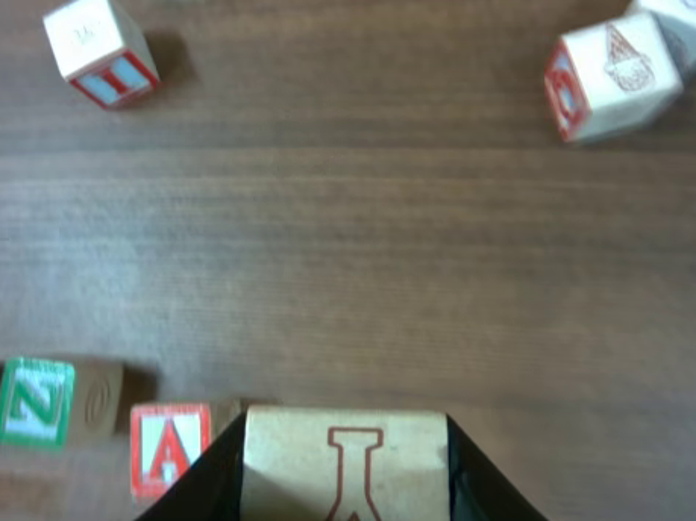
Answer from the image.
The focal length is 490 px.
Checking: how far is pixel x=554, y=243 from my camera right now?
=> 188 mm, roughly.
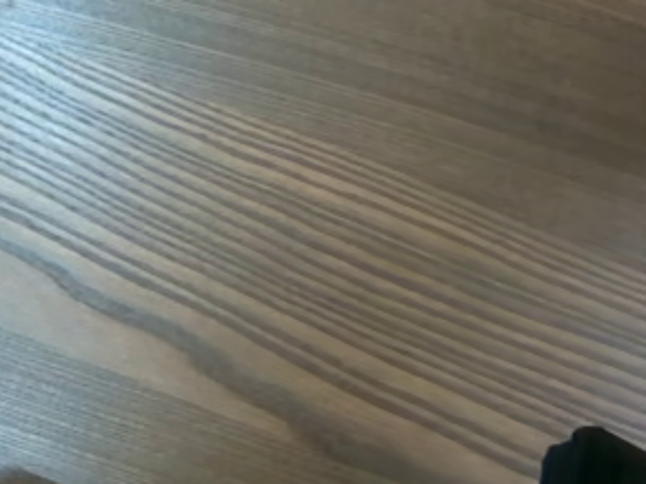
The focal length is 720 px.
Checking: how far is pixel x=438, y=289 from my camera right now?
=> 384 mm, roughly.
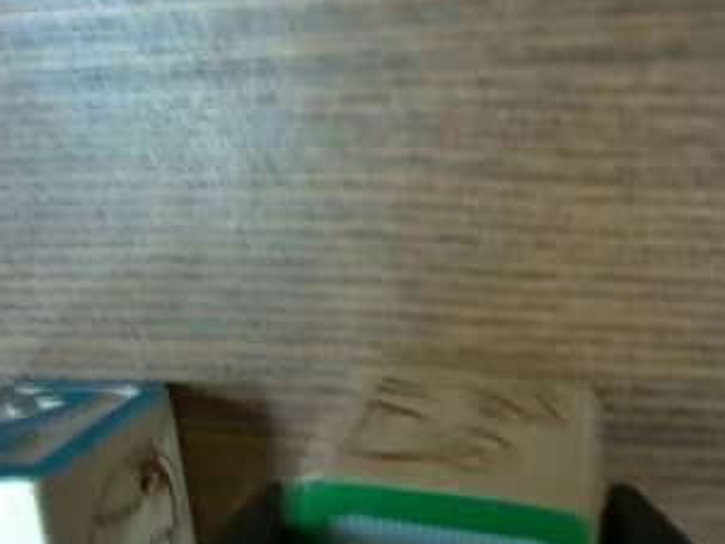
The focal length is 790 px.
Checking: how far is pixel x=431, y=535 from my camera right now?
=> 78 mm, roughly.
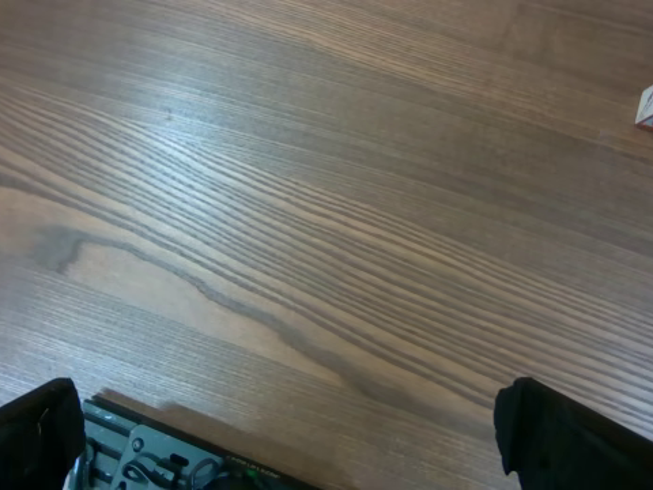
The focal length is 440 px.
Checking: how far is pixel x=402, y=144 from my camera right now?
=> 391 mm, roughly.
